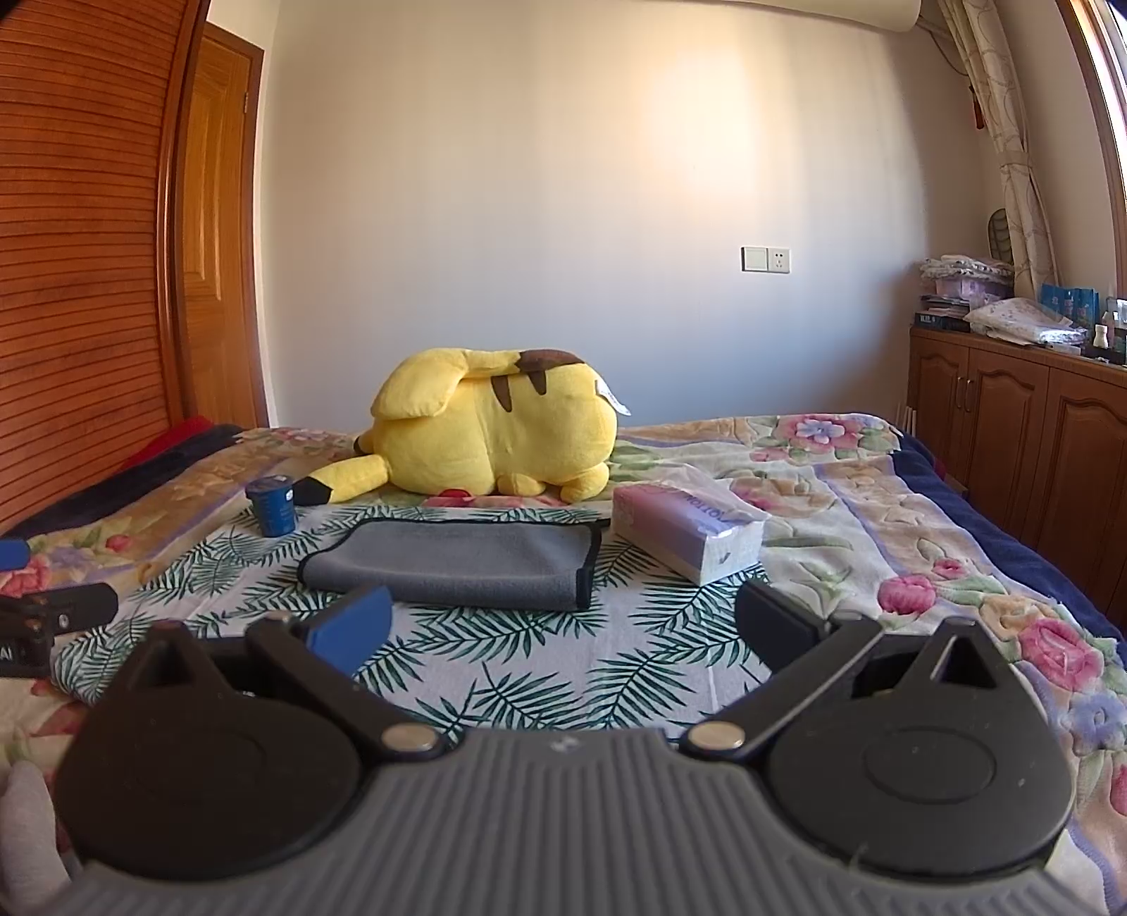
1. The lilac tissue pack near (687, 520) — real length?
Roughly 6in.
